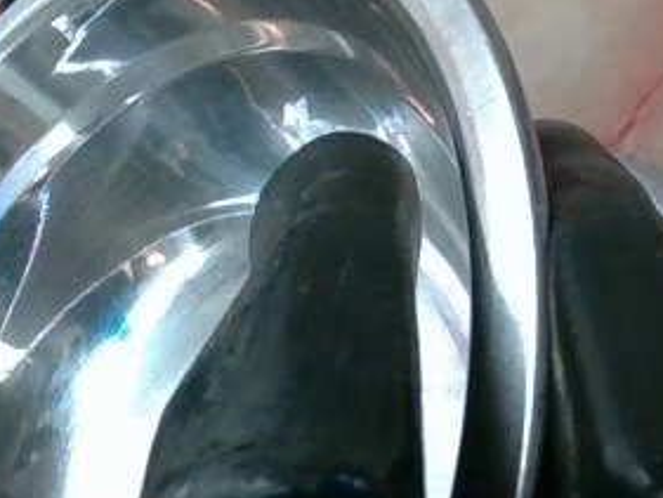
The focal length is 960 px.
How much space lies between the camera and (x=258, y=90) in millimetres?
151

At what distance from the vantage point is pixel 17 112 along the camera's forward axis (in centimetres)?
16.9

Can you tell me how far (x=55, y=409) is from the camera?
17.6cm

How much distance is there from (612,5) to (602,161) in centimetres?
12.5

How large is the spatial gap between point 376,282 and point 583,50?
143 mm

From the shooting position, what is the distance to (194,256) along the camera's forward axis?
171 mm

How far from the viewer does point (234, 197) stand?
165 mm

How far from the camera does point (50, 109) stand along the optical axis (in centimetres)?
16.8

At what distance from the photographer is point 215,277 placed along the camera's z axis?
16.9 centimetres

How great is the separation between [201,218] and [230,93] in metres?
0.03

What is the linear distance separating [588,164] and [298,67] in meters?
0.07

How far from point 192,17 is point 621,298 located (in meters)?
0.10

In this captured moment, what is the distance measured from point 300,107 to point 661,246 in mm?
87

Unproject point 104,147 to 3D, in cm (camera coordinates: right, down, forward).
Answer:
(-3.8, -1.7, 16.9)

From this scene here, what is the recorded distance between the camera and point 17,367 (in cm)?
17.8

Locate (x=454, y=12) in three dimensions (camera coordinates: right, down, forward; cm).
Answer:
(1.1, -2.2, 8.9)

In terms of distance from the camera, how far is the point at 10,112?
6.67 inches

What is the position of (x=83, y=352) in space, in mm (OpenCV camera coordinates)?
(-44, 19, 176)
